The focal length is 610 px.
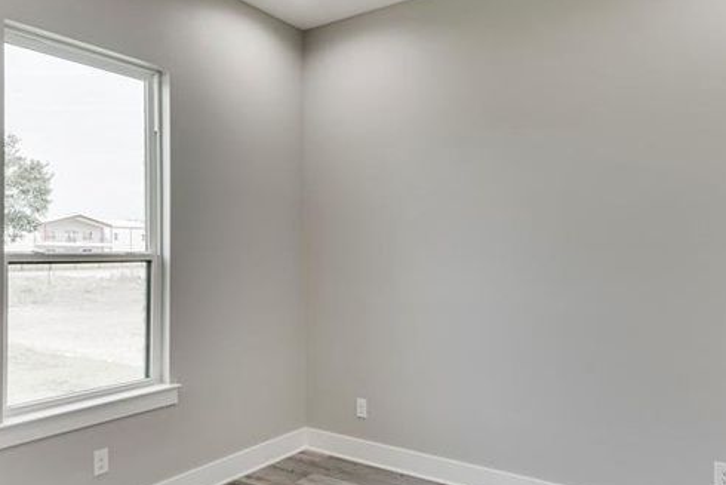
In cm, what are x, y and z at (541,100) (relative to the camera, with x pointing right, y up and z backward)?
(95, 76, -330)

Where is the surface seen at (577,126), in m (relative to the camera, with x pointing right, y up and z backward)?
(1.10, 0.60, -3.18)

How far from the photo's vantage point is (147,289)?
3.26 meters

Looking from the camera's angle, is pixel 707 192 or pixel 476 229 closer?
pixel 707 192

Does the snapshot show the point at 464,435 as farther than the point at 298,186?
No

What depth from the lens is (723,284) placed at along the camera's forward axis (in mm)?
2805

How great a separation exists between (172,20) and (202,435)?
232 centimetres

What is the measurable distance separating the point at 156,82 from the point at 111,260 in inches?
39.7

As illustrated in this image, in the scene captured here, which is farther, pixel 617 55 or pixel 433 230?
pixel 433 230

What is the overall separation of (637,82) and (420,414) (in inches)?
86.1

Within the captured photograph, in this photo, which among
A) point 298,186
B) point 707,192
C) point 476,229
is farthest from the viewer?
point 298,186

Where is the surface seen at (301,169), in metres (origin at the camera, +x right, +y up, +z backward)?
(-0.43, 0.50, -4.21)

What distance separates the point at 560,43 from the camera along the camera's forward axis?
10.6 ft

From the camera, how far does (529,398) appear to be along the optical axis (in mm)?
3309

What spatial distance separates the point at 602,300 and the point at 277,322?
200 cm

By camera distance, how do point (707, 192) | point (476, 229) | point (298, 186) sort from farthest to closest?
point (298, 186) → point (476, 229) → point (707, 192)

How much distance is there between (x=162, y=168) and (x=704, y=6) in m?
2.79

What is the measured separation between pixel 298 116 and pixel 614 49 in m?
2.03

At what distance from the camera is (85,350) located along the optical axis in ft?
9.69

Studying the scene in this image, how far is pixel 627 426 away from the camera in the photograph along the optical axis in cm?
303

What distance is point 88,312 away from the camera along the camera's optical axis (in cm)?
298

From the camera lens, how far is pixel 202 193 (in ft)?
11.4

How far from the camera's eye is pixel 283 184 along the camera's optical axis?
4060 millimetres
